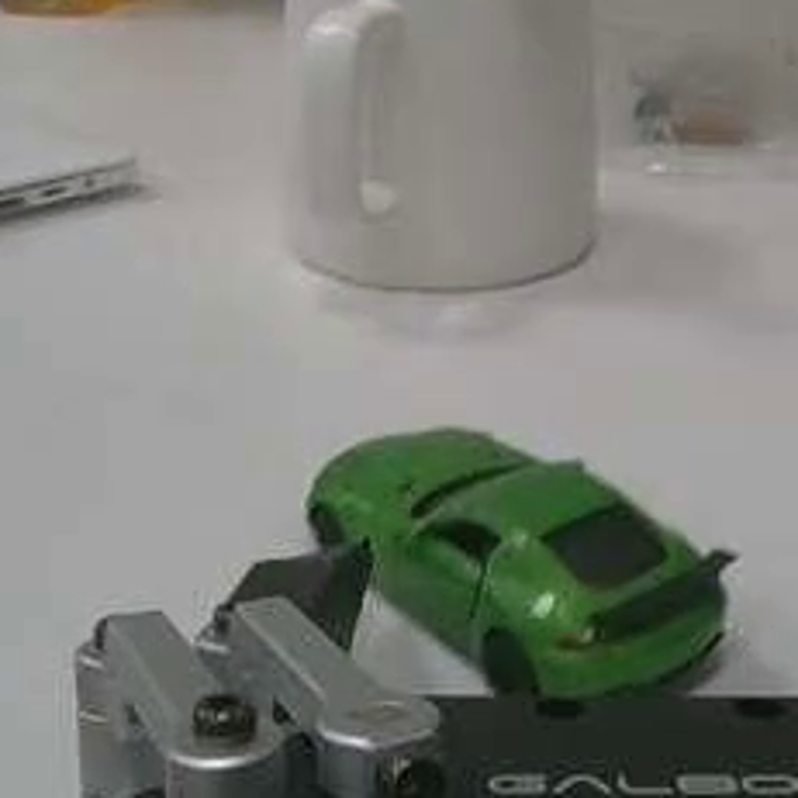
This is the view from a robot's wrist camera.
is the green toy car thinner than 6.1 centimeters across yes
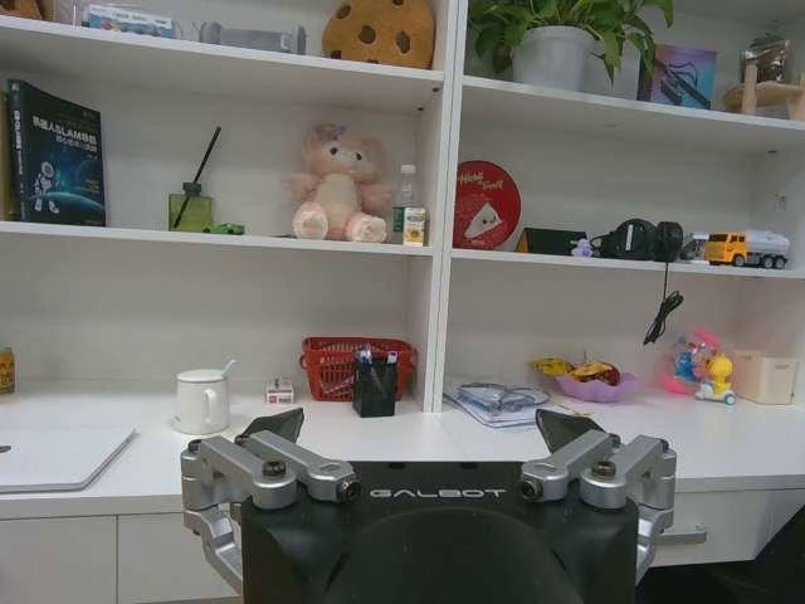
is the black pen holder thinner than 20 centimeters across yes
